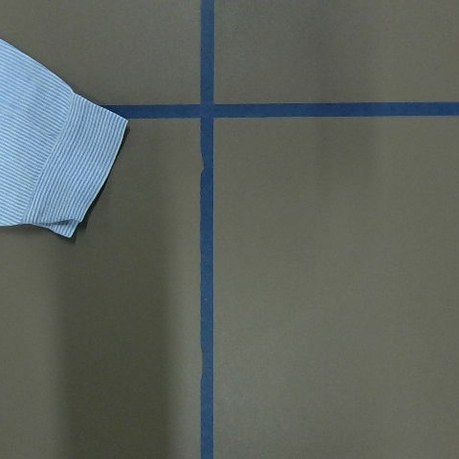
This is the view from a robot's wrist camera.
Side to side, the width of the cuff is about 0.043 m.
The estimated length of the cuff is 0.099 m.
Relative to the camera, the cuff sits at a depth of 0.330 m.
